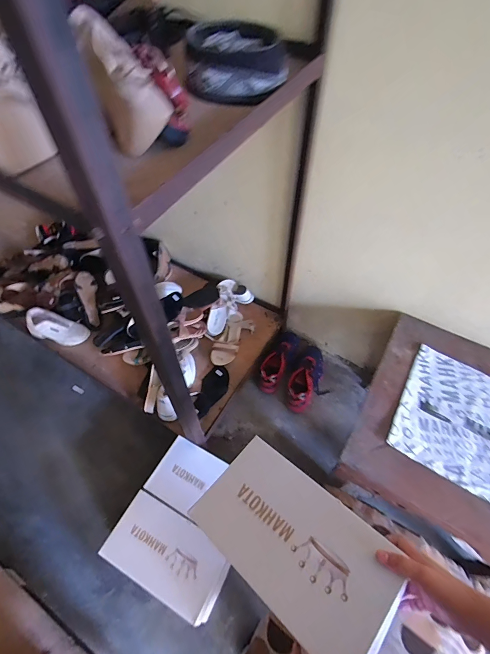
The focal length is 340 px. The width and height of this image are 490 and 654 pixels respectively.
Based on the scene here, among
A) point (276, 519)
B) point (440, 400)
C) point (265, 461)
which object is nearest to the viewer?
point (276, 519)

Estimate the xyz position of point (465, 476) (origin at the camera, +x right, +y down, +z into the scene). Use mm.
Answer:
(493, 333, 761)

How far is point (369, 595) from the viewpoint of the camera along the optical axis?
1.406 ft

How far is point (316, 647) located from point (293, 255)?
929 mm

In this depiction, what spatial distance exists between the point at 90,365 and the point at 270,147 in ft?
3.066

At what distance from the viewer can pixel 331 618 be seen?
16.64 inches

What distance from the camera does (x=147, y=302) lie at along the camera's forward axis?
0.463 m

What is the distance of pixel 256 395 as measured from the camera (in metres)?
1.280

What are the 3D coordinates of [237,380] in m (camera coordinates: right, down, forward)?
(-0.025, 0.189, 1.196)

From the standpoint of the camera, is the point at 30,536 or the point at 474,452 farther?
the point at 30,536

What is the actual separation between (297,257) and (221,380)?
18.99 inches

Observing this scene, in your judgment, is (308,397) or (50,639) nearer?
(50,639)

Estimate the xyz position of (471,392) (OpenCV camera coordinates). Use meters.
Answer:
(0.585, 0.169, 0.879)

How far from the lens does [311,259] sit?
1.065 meters

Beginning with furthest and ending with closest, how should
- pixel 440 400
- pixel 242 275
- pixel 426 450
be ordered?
pixel 242 275, pixel 440 400, pixel 426 450

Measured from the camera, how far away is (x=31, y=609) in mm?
829

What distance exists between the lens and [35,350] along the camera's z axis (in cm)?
137.9

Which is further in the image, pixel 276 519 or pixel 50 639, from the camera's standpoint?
pixel 50 639

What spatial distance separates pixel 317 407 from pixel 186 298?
2.175 ft

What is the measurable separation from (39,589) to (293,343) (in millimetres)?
1084

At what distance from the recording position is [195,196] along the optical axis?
114.5 centimetres

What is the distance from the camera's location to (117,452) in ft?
3.813

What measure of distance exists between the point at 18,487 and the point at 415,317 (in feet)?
4.354
